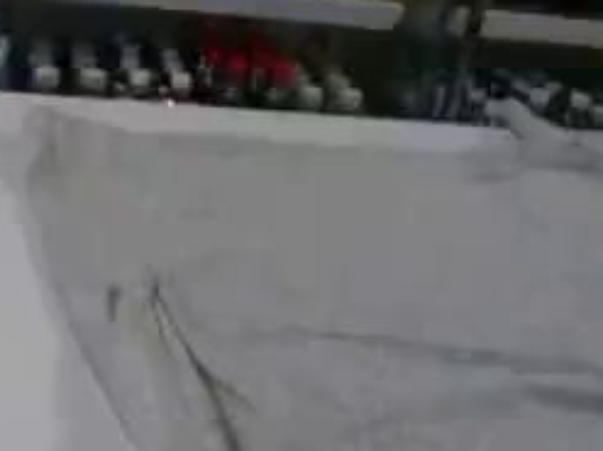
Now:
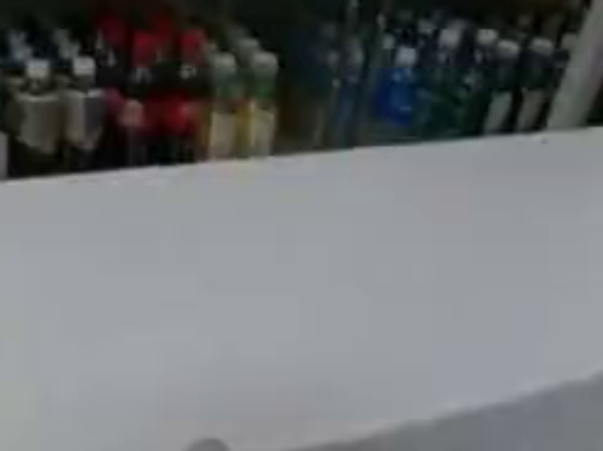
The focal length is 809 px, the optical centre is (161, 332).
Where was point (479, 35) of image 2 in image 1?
[573, 98]
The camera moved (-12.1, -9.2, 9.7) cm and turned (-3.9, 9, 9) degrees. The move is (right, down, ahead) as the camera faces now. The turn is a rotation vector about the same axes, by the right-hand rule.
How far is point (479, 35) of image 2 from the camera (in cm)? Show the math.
Match in image 1: (573, 98)
Lens distortion: small
With the camera's turn undone = (573, 98) rotated by (3.9, -9, -9) degrees = (389, 3)
Parallax in x = 389 - 479 = -90 px
Pixels from centre = 389 - 161 = 228 px
Depth = (focal length × move right - pixels from centre × move ahead) / parallax = (809 × (-12.1) - 228 × 9.7) / (-90) = (-9788.9 - 2211.6) / (-90) = -12000.5 / (-90) = 133.3 cm
